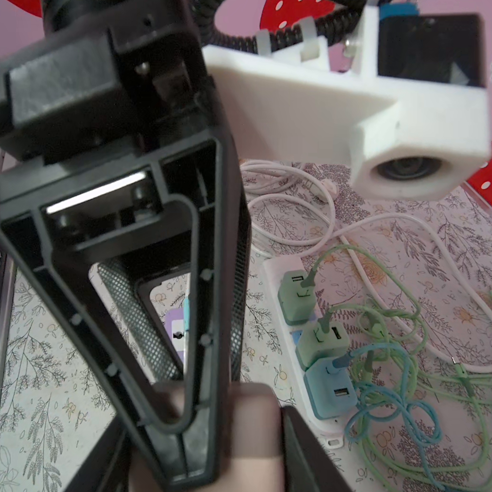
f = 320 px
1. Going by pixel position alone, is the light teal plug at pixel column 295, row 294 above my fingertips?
Yes.
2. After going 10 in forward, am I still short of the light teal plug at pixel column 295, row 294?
No
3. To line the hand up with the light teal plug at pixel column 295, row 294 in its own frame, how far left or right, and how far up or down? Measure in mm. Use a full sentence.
In the gripper frame, pointing the fingers straight at the light teal plug at pixel column 295, row 294 calls for a shift of 89 mm right and 98 mm down.
